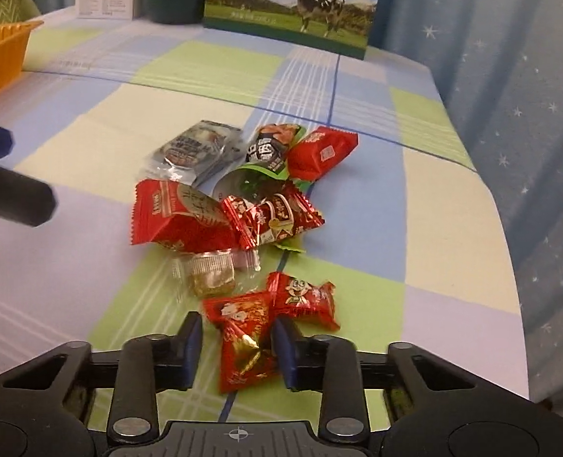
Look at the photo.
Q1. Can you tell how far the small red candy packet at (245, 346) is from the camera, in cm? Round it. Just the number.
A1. 15

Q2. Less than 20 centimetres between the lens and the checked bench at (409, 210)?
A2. No

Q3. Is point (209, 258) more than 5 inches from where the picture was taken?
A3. Yes

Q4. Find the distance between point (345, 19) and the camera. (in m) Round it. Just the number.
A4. 0.50

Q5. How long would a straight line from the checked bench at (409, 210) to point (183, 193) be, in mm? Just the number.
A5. 173

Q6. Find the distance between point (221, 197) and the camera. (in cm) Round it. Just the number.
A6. 22

